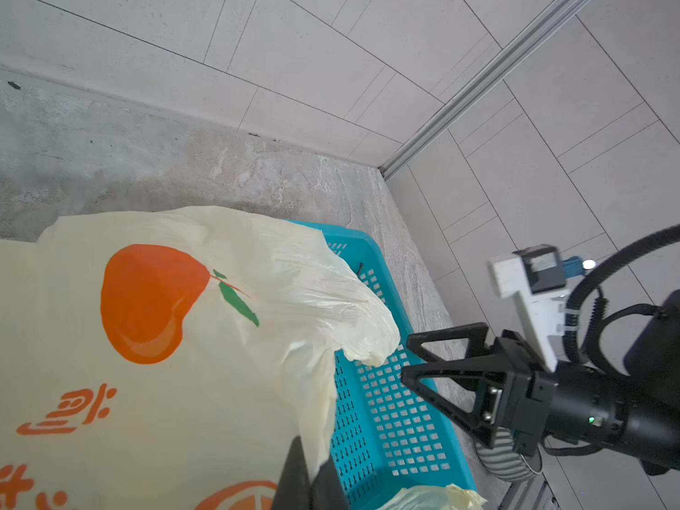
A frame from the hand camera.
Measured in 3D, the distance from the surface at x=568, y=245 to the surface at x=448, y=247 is 9.5 inches.
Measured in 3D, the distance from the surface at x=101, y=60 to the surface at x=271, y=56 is 9.0 inches.
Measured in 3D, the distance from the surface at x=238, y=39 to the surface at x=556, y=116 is 24.8 inches.
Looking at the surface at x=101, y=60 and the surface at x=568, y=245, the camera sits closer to the surface at x=101, y=60.
